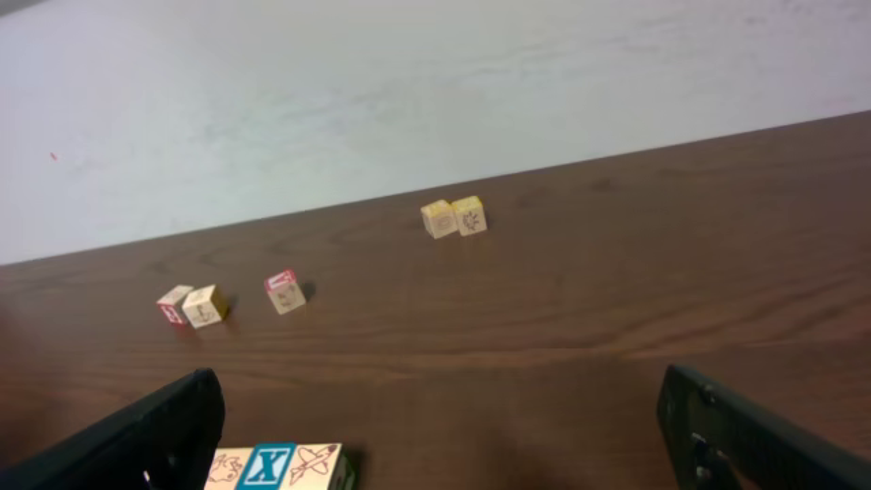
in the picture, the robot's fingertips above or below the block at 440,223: below
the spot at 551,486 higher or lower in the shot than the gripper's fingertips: lower
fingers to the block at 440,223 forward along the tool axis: 0.382m
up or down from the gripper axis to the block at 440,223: down
